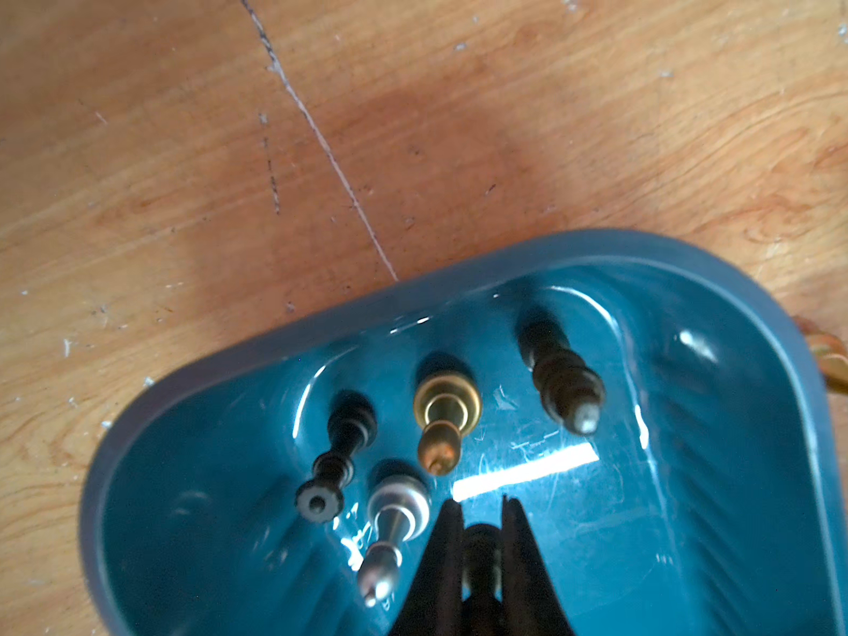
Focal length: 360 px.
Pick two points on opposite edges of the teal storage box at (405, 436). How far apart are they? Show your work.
True size ≈ 14.6 cm
Endpoints: (106, 436), (833, 436)
Apparent size = 833 − 106 = 727 px
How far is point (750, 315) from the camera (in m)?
0.067
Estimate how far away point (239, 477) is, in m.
0.114
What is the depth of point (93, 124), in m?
0.123
